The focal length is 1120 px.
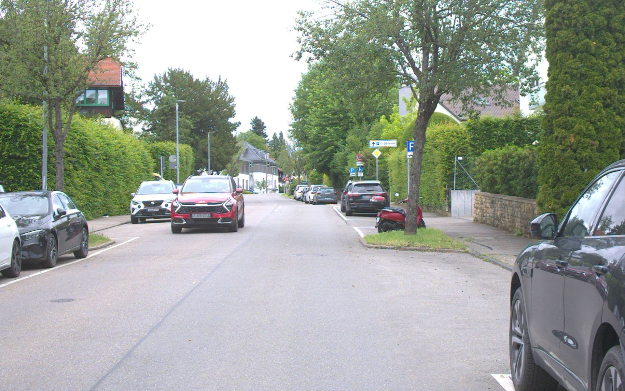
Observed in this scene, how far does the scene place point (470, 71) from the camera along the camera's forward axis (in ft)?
82.9

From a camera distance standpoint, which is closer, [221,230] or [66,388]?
[66,388]

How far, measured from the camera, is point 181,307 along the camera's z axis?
1355 cm

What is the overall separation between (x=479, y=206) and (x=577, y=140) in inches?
756

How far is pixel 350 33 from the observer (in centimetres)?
2810

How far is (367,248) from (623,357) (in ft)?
68.6

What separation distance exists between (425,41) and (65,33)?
10.3 meters

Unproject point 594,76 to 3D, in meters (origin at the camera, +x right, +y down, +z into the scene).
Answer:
(5.77, -2.31, 22.69)

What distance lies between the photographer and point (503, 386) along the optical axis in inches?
333

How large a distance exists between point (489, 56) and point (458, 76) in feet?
4.80

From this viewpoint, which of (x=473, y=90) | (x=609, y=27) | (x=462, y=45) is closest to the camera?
(x=609, y=27)

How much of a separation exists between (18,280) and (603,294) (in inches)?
559

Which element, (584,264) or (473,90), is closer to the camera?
(584,264)

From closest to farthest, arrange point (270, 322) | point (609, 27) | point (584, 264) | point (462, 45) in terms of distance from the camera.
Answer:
point (584, 264) → point (270, 322) → point (609, 27) → point (462, 45)

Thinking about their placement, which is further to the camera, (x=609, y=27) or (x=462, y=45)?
(x=462, y=45)

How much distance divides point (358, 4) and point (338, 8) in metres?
0.64

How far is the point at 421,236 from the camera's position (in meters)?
27.3

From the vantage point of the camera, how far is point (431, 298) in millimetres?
14843

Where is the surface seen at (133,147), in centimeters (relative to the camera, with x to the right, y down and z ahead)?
(-829, -208, 5230)

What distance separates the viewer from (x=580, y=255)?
631 centimetres

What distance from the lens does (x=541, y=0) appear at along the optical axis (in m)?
25.0

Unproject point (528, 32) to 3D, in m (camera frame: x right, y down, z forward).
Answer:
(5.51, -3.99, 28.23)

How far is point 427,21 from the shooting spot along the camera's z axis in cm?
2536
